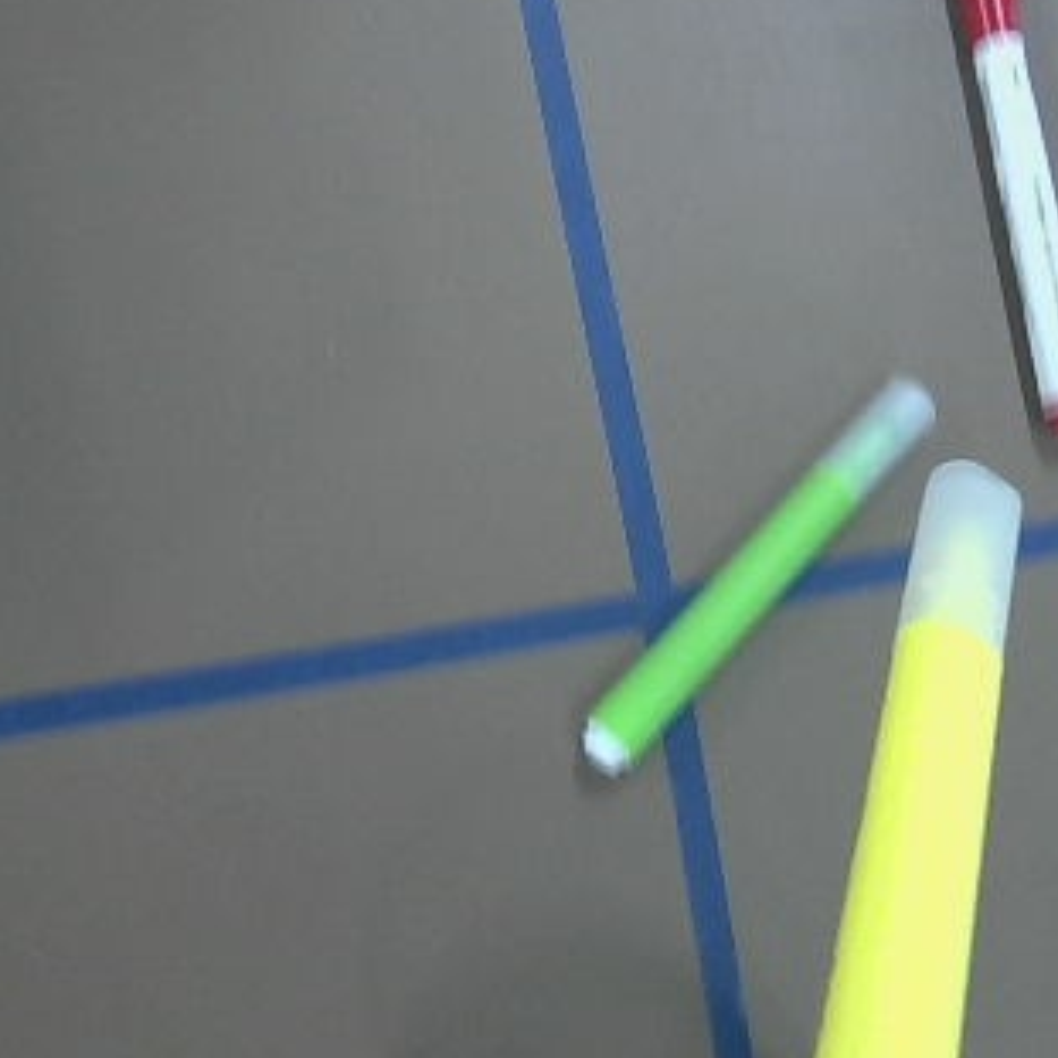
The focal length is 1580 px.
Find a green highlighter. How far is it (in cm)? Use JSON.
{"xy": [893, 423], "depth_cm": 43.6}
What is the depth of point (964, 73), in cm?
46.3
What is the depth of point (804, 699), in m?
0.429
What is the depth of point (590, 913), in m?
0.412
